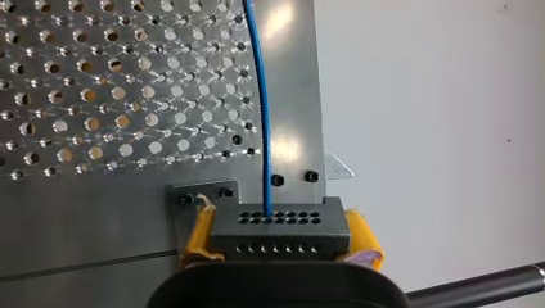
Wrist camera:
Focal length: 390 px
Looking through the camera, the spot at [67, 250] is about 272 mm away.
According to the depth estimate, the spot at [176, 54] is 281 mm from the camera.
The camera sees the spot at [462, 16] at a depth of 370 mm.
